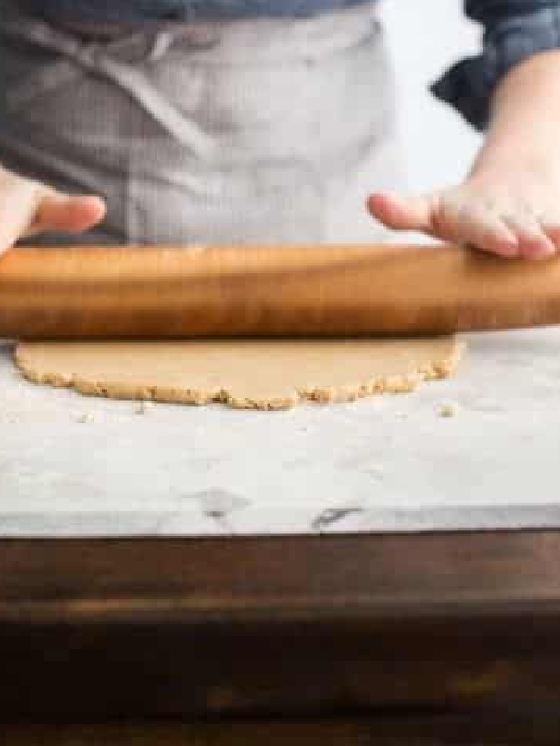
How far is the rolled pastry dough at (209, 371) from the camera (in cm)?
114.5
